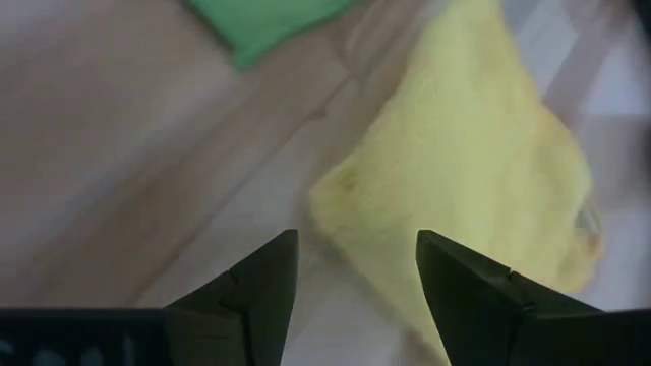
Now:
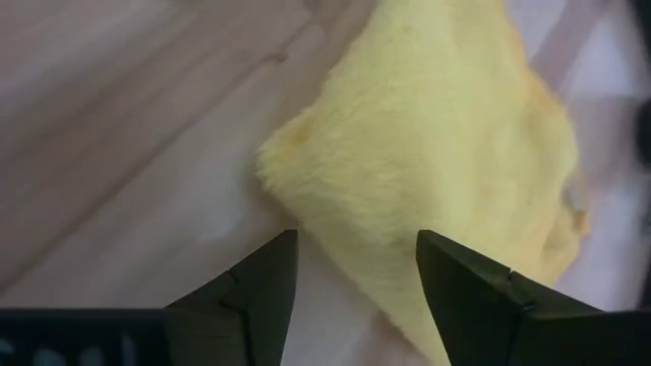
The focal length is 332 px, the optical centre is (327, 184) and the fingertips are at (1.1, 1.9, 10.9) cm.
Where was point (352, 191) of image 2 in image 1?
[386, 225]
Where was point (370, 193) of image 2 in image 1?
[401, 227]
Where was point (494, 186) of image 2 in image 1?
[511, 215]
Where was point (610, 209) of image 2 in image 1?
[628, 232]
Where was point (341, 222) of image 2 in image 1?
[375, 248]
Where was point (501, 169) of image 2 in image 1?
[517, 198]
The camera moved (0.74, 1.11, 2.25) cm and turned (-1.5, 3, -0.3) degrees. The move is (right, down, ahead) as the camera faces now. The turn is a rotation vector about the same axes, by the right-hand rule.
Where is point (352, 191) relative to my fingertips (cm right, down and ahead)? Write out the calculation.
In image 1: (386, 225)
Lens distortion: small
Without the rotation = (386, 225) rotated by (1.5, -3, 0.3) degrees = (368, 216)
Parallax in y = 216 − 191 = 25 px
Pixels from centre = 216 − 184 = 32 px
Depth = (focal length × move down − pixels from centre × move ahead) ÷ parallax = (332 × 1.11 − 32 × 2.25) ÷ 25 = (368.52 − 72) ÷ 25 = 296.52 ÷ 25 = 11.9 cm
Right of the camera = (x − centre x) × depth ÷ focal length = (352 − 327) × 11.9 ÷ 332 = 0.9 cm
Down from the camera = (y − centre y) × depth ÷ focal length = (191 − 184) × 11.9 ÷ 332 = 0.3 cm
Offset = (right, down, depth) − fingertips = (0.9, 0.3, 11.9) − (1.1, 1.9, 10.9) = (-0.2, -1.6, 1.0) cm
Between the fingers? maybe
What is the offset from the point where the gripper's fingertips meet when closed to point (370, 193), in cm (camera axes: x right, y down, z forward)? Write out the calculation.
In image 1: (401, 227)
Lens distortion: small
Without the rotation = (401, 227) rotated by (1.5, -3, 0.3) degrees = (383, 218)
Parallax in y = 218 − 193 = 25 px
Pixels from centre = 218 − 184 = 34 px
Depth = (focal length × move down − pixels from centre × move ahead) ÷ parallax = (332 × 1.11 − 34 × 2.25) ÷ 25 = (368.52 − 76.5) ÷ 25 = 292.02 ÷ 25 = 11.7 cm
Right of the camera = (x − centre x) × depth ÷ focal length = (370 − 327) × 11.7 ÷ 332 = 1.5 cm
Down from the camera = (y − centre y) × depth ÷ focal length = (193 − 184) × 11.7 ÷ 332 = 0.3 cm
Offset = (right, down, depth) − fingertips = (1.5, 0.3, 11.7) − (1.1, 1.9, 10.9) = (0.4, -1.6, 0.8) cm
Between the fingers? maybe
